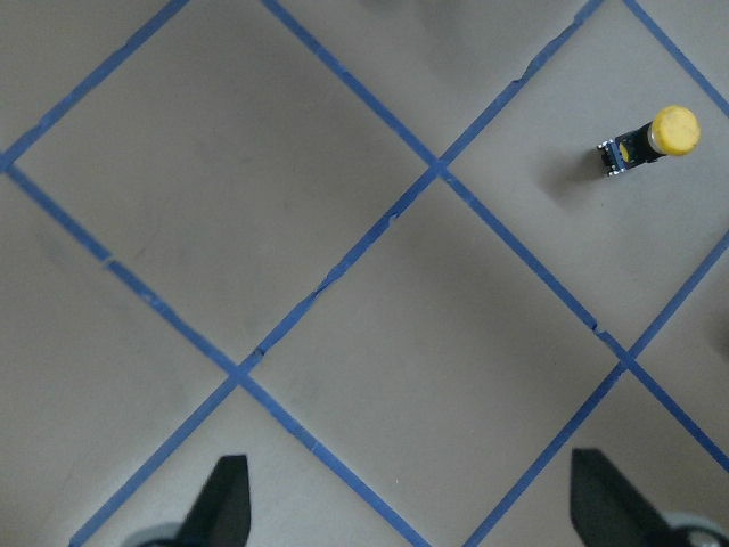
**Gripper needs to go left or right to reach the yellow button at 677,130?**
Right

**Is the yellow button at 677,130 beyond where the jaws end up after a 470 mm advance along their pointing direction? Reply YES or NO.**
NO

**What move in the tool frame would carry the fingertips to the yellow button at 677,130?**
Right: 223 mm; up: 139 mm; forward: 258 mm

